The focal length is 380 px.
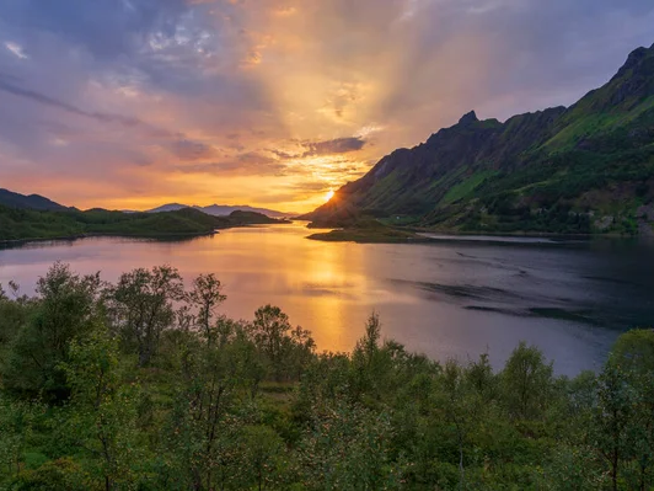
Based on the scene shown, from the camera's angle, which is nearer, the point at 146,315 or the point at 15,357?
the point at 15,357

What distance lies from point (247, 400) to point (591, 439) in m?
15.0

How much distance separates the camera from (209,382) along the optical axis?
57.9ft

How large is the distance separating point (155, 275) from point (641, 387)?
60.0 meters

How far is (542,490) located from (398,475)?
8.19m

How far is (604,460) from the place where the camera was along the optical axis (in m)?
17.4

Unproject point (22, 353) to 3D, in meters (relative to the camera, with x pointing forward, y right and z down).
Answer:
(31.83, -25.78, 9.20)

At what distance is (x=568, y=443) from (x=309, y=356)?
40.4m

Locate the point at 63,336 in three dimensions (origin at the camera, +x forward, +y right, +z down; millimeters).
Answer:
(32091, -22497, 7800)

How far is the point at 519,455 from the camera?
30.0 meters

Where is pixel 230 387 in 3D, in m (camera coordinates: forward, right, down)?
(17.59, -4.49, 6.59)

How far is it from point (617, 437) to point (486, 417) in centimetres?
1768

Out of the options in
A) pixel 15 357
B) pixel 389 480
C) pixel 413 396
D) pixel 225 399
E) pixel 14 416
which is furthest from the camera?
pixel 413 396

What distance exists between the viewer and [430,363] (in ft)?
204

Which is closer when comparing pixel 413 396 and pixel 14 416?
pixel 14 416

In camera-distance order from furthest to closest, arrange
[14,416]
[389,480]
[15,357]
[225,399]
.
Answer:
[15,357]
[14,416]
[225,399]
[389,480]

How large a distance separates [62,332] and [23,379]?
484 cm

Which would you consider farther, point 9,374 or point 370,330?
point 370,330

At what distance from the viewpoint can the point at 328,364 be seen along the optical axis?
36302 millimetres

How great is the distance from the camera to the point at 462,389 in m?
32.4

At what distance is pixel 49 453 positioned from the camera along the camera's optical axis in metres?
24.8

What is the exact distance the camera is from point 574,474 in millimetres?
14247

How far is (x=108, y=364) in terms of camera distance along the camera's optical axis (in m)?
14.4
